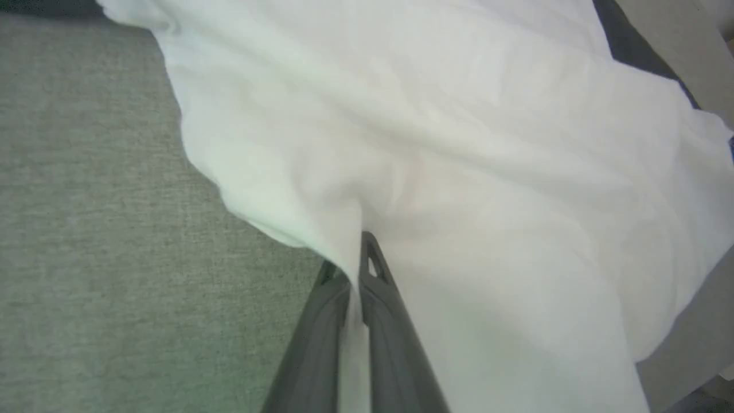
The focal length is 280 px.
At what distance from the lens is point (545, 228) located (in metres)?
0.143

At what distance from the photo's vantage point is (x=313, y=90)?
11.5 centimetres

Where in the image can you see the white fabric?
[459,171]

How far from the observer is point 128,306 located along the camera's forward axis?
0.303 feet

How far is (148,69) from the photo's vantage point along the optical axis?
108 millimetres

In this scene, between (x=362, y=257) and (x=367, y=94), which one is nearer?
(x=362, y=257)

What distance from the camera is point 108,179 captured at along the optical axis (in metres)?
0.096

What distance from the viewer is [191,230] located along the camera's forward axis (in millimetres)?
101

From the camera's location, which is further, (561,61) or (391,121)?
(561,61)

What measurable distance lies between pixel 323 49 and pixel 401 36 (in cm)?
4.3

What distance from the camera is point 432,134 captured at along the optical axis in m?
0.125

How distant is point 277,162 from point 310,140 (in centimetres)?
1.6

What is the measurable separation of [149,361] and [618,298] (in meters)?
0.214

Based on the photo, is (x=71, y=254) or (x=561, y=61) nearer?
(x=71, y=254)

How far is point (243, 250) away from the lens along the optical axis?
10.5cm

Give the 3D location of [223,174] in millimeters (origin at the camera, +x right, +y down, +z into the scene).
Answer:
(-51, -9, 101)

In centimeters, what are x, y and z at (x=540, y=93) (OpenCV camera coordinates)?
(9.7, -5.9, 15.4)

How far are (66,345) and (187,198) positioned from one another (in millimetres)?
60
